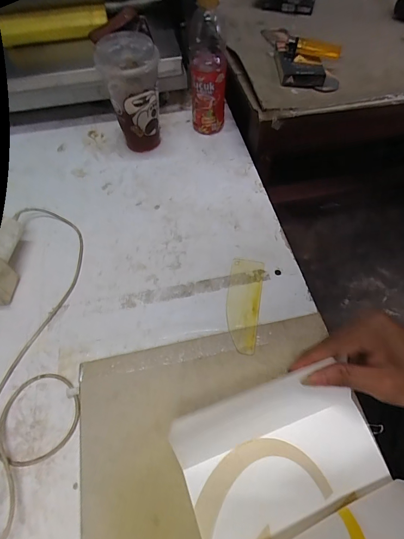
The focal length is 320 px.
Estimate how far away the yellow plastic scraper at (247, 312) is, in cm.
38.2
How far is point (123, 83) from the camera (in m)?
0.447
